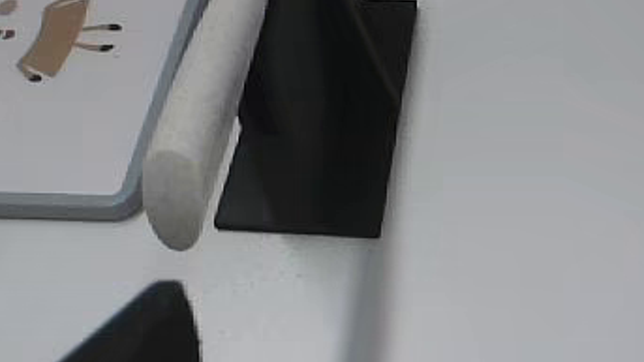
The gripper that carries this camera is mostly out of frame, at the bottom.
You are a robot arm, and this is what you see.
[request] Give the along-axis distance from the fingertip plane to the board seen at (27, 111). Measure in cm.
[reply] 34.8 centimetres
[request] How far forward of the tool tip is the knife seen at (194, 124), along the tool axis? Measure in cm.
[reply] 15.9 centimetres
[request] how much to nudge the hand left or right for the board
Measure in cm.
[reply] 20.4 centimetres to the left
[request] Relative to the gripper, how far over to the left or right is the knife seen at (194, 124)? Measure in cm.
[reply] 7.0 centimetres to the left
